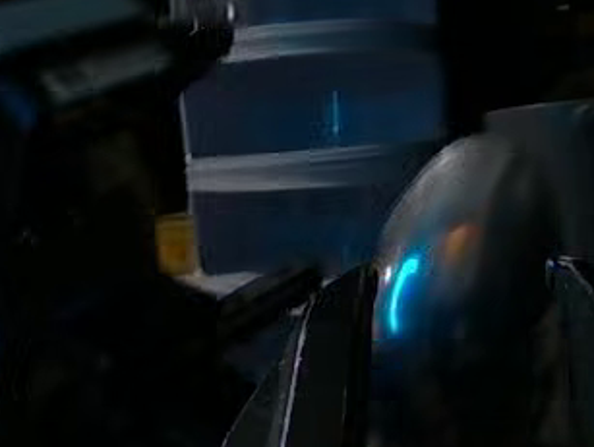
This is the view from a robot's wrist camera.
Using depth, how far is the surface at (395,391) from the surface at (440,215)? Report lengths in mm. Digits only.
26

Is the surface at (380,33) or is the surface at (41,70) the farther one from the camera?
surface at (380,33)

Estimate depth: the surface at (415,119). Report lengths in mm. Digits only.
637

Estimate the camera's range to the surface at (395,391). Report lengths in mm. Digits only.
106

